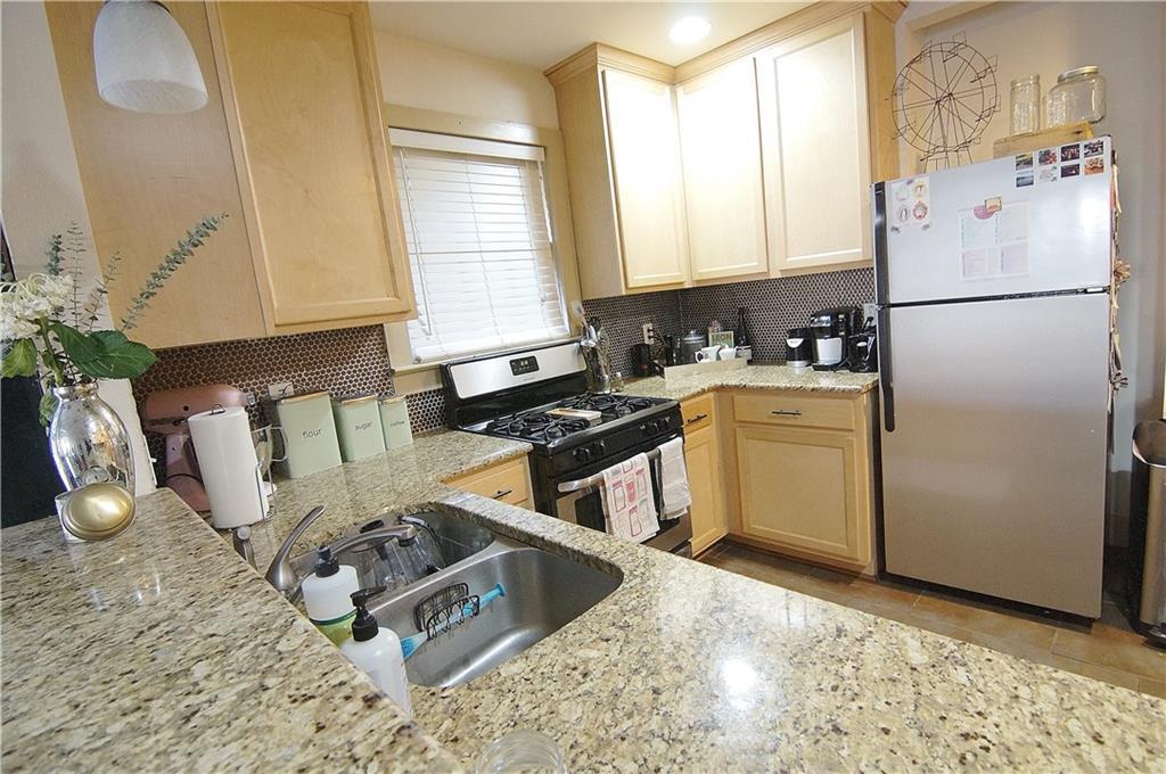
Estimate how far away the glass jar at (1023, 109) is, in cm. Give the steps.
Endpoints: (1025, 76), (1025, 134)
Actual span ≈ 20.3 cm
Span in pixels = 134 − 76 = 58 px
Focal length ≈ 520 px
Depth = focal length × actual span ÷ span in pixels = 520 × 20.3 ÷ 58 = 182.0 cm
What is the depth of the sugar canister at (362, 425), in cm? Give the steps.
Endpoints: (354, 397), (365, 459)
Actual span ≈ 22.5 cm
Span in pixels = √((365 − 354)² + (459 − 397)²) = 63 px
Depth = focal length × actual span ÷ span in pixels = 520 × 22.5 ÷ 63 = 185.7 cm
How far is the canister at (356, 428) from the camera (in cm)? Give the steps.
Endpoints: (354, 397), (364, 459)
Actual span ≈ 22.5 cm
Span in pixels = √((364 − 354)² + (459 − 397)²) = 63 px
Depth = focal length × actual span ÷ span in pixels = 520 × 22.5 ÷ 63 = 185.7 cm
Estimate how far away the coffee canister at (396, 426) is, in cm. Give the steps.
Endpoints: (391, 396), (401, 448)
Actual span ≈ 19.8 cm
Span in pixels = √((401 − 391)² + (448 − 396)²) = 53 px
Depth = focal length × actual span ÷ span in pixels = 520 × 19.8 ÷ 53 = 194.3 cm
